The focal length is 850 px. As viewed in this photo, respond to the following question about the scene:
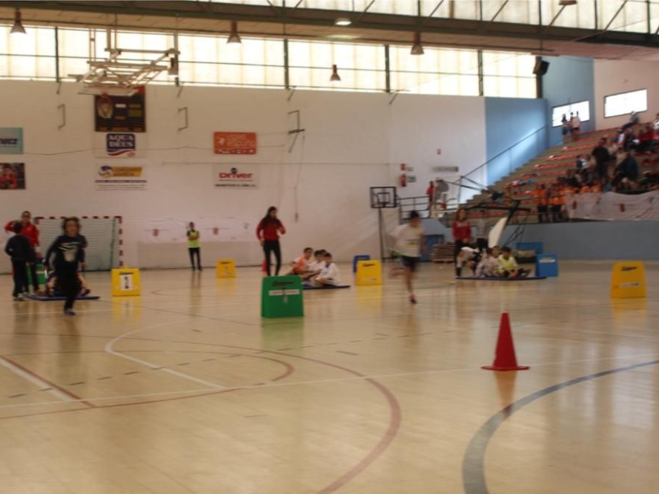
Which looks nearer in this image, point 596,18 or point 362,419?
point 362,419

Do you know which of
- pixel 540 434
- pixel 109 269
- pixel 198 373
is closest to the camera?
pixel 540 434

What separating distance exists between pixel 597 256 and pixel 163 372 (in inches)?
1030

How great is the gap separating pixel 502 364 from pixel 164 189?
2904 centimetres

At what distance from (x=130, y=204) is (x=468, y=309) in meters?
23.3

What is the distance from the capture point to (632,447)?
4964 mm

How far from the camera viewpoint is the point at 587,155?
36294mm

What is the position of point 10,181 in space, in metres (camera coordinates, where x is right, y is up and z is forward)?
(-12.40, 2.53, 32.95)

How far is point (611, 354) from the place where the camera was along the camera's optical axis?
28.7 feet

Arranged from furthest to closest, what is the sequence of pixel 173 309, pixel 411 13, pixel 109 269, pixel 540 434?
1. pixel 109 269
2. pixel 411 13
3. pixel 173 309
4. pixel 540 434

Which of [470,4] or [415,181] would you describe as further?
[415,181]

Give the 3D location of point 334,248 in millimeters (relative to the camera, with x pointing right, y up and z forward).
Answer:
(237, -68, 38876)

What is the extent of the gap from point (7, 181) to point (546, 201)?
21455 mm

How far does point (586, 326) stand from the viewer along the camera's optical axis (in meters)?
11.2

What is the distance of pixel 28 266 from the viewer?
22.2m

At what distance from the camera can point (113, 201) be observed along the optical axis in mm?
34622

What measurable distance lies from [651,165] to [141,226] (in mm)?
20234

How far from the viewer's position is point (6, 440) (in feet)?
17.8

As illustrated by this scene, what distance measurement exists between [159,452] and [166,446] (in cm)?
14

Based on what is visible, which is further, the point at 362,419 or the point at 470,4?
the point at 470,4

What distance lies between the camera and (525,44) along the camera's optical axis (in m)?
30.2

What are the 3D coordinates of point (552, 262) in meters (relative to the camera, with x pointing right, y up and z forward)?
(6.09, -0.42, 23.23)

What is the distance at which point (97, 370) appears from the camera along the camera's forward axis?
828 cm
